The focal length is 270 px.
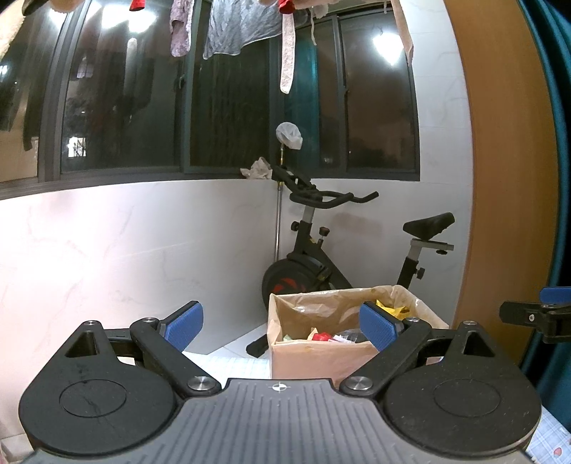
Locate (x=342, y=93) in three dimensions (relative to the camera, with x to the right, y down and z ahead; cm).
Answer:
(39.1, -99.8, 154.9)

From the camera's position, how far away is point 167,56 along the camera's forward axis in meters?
1.16

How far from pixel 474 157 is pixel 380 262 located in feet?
2.96

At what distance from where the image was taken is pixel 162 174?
122.0 cm

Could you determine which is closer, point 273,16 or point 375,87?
point 273,16

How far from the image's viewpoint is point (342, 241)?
5.227 ft

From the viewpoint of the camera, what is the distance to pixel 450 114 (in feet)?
3.50

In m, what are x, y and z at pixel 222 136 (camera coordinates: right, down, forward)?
(-0.383, -0.668, 1.545)

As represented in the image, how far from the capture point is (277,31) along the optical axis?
30.69 inches

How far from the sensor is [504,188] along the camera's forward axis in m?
0.58

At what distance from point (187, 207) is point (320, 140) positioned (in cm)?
104.0

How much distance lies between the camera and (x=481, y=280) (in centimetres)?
66.2

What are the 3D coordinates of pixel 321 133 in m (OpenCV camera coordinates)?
(0.267, -0.769, 1.741)

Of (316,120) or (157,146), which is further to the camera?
(316,120)

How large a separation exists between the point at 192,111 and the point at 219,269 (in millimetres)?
934

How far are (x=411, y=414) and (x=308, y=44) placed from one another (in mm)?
2280

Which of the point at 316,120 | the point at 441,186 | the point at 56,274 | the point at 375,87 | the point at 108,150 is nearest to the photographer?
the point at 56,274

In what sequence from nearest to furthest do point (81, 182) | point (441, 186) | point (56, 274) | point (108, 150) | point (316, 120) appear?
point (56, 274) < point (81, 182) < point (108, 150) < point (441, 186) < point (316, 120)

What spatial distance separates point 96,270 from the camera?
913 millimetres

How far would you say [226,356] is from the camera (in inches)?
57.47

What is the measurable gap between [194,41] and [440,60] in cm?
141.5

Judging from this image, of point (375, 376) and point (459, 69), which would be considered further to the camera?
point (459, 69)

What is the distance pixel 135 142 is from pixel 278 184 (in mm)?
995
